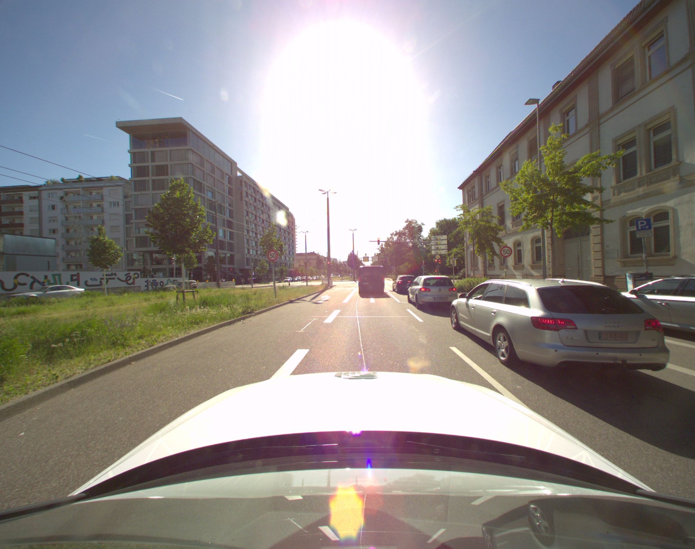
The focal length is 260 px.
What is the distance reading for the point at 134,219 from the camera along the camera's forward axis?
5746 centimetres

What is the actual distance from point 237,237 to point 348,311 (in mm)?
73581

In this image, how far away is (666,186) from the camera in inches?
421

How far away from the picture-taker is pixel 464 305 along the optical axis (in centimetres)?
643

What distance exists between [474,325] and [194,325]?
7457mm

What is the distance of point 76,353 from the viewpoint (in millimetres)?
5052

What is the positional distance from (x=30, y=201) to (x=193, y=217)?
300ft

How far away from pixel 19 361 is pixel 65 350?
1.24m

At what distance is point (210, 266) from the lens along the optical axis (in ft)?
184

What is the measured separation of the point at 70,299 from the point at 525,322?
2982cm

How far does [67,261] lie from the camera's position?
206 ft

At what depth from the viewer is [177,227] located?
10.1 m

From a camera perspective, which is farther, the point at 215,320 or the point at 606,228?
the point at 606,228

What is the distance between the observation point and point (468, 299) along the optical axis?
6.46 metres

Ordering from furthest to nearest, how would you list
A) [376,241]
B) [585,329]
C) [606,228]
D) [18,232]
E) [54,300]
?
[18,232]
[376,241]
[54,300]
[606,228]
[585,329]

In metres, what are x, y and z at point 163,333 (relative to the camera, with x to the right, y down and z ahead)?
(-4.87, 1.53, 6.71)

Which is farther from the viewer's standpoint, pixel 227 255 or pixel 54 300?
pixel 227 255

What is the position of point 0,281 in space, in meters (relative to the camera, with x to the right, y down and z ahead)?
(-32.44, 0.76, 23.98)

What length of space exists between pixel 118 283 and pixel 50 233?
54796 millimetres

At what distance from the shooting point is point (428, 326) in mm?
7556

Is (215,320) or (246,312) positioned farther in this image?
(246,312)

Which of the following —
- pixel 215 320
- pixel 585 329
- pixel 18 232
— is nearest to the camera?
pixel 585 329

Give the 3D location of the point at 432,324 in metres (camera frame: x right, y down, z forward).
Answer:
(2.43, 1.53, 7.87)
